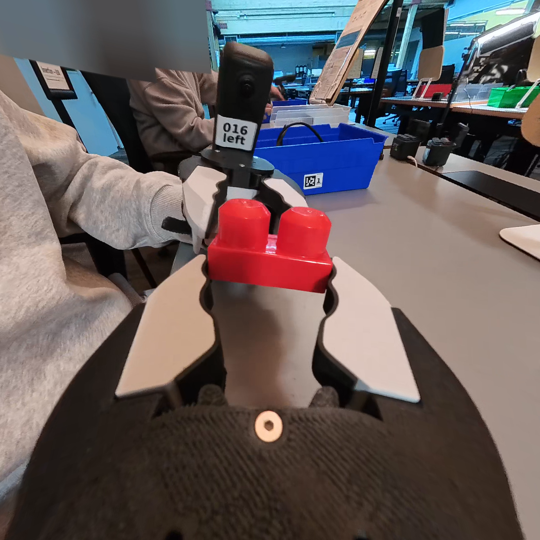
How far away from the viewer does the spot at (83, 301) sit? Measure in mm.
230
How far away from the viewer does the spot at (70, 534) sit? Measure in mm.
37
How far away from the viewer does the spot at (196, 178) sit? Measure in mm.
172
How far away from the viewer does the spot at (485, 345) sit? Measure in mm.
206
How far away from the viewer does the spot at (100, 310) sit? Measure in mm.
260
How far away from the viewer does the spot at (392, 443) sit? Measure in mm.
48
